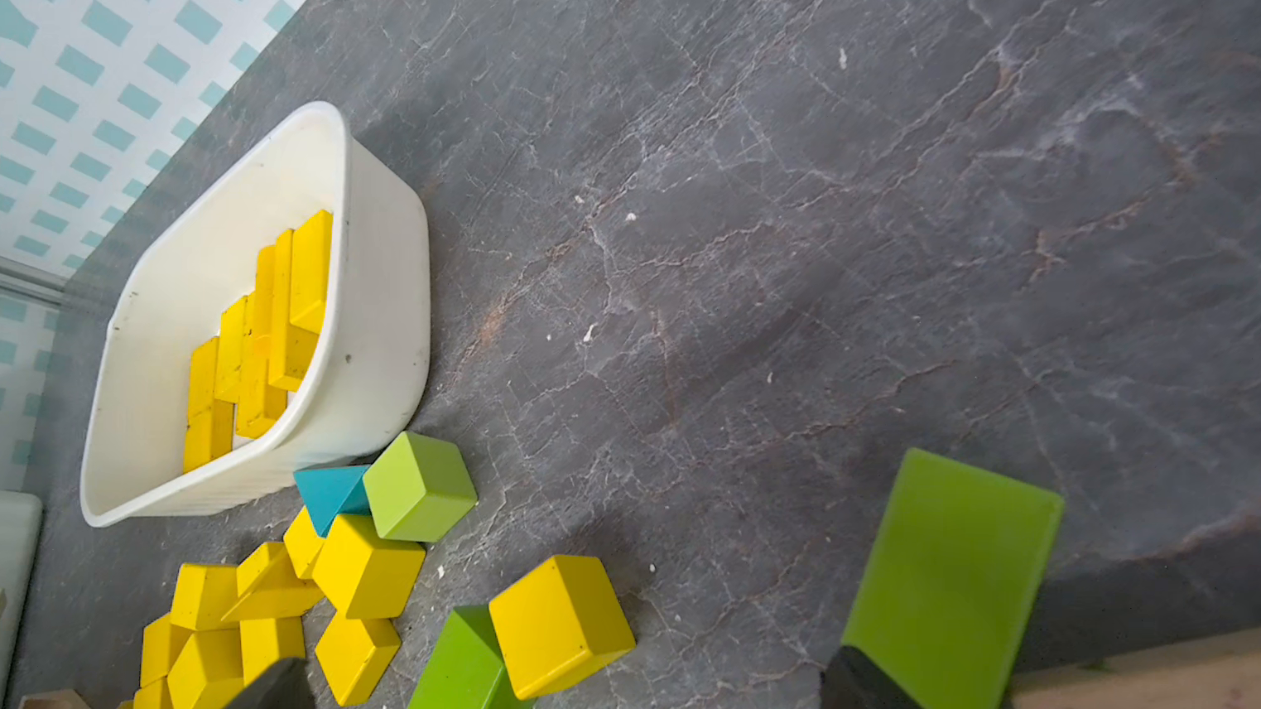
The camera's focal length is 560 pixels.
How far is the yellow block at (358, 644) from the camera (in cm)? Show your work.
Actual span ~ 3.5 cm
Edge pixels: (331, 691), (373, 619)
Span in the image = sqrt((373 - 331)**2 + (691 - 619)**2) = 83 px
Distance from the camera = focal length * actual span / span in the image = 560 * 3.5 / 83 = 23.6 cm
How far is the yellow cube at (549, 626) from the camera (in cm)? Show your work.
Actual span ~ 4.0 cm
Edge pixels: (500, 648), (616, 597)
Span in the image = sqrt((616 - 500)**2 + (648 - 597)**2) = 127 px
Distance from the camera = focal length * actual span / span in the image = 560 * 4.0 / 127 = 17.6 cm
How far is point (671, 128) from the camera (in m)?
0.224
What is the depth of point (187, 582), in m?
0.299
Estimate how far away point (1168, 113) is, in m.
0.138
